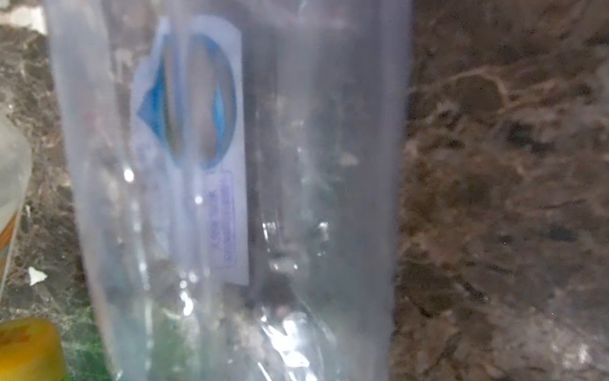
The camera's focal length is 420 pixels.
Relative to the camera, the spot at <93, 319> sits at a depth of 13.1 cm.
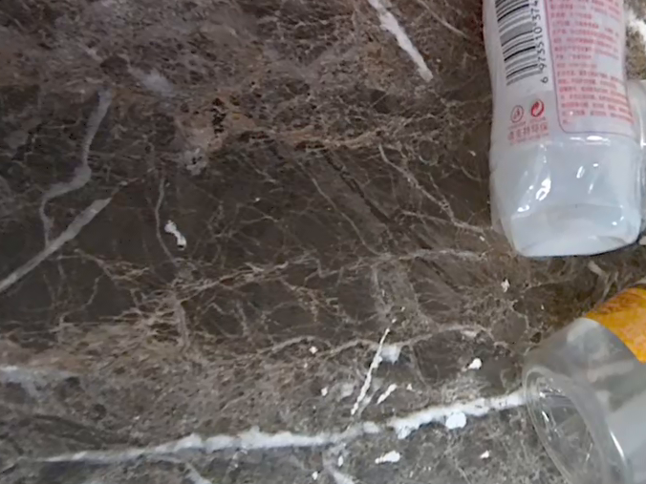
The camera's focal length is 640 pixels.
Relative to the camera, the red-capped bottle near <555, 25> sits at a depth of 20.5 cm.
